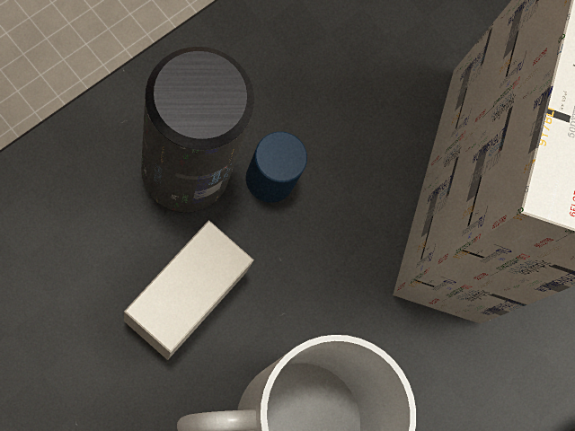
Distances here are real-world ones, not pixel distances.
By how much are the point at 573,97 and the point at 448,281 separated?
150 millimetres

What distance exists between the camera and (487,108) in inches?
21.13

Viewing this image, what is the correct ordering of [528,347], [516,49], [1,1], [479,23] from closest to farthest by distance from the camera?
[516,49] < [528,347] < [479,23] < [1,1]

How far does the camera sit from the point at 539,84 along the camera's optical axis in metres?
0.454

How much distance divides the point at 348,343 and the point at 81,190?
202 millimetres

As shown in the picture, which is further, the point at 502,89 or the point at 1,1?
the point at 1,1

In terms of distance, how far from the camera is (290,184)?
589 millimetres

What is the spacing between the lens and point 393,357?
61.2cm

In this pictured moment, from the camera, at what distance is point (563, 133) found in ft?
1.412

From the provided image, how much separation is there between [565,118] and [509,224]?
5.1 cm

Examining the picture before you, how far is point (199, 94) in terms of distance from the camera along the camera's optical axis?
19.32 inches

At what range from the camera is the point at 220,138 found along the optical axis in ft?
1.602

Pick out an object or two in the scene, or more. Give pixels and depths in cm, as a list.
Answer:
- box (187,289): 56.1 cm
- cylinder (276,166): 57.8 cm

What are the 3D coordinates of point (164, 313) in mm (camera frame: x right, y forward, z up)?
(-67, 556, -54)

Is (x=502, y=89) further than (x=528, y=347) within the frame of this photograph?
No

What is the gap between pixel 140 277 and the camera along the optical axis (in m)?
0.600

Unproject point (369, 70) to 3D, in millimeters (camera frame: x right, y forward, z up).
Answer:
(53, 654, 93)
